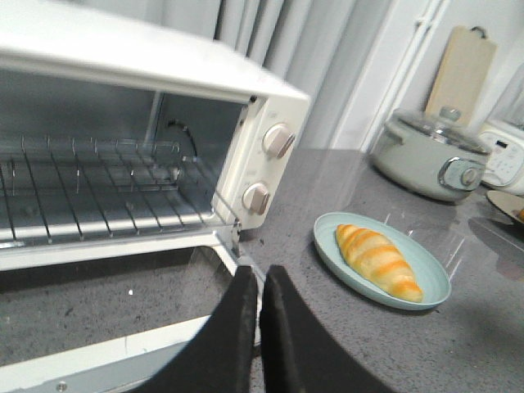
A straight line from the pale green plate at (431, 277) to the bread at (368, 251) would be 12 centimetres long.
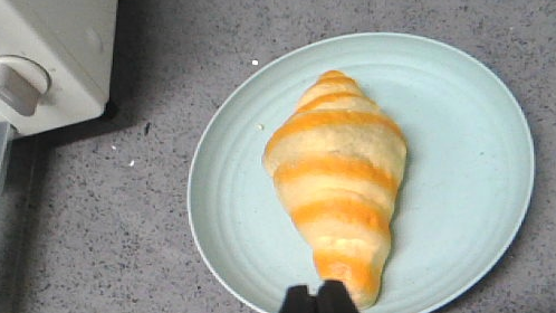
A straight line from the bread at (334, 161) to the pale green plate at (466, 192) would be 8 centimetres long.
